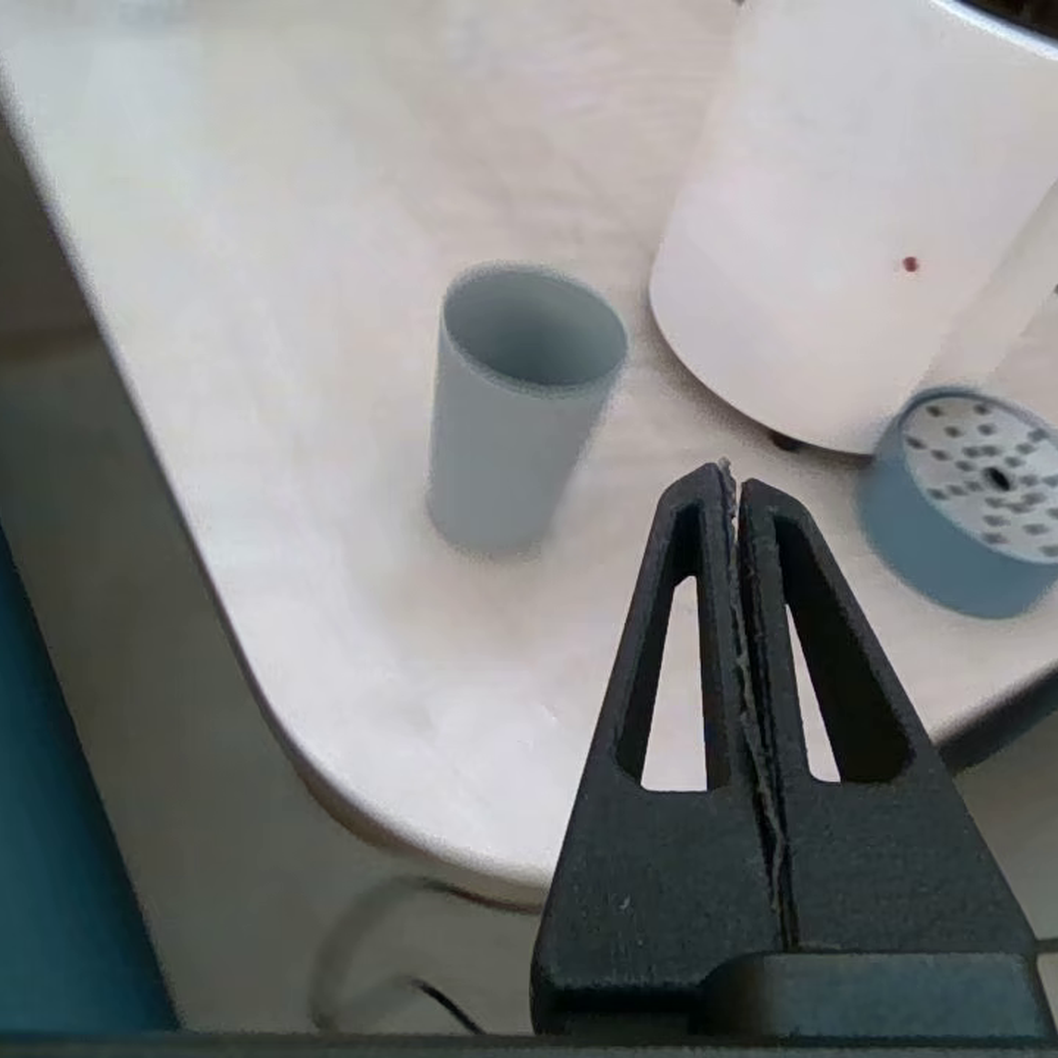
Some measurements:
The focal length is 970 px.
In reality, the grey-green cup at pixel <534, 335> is 3in wide.
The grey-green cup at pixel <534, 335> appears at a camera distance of 17in.
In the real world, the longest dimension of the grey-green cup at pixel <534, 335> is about 5in.
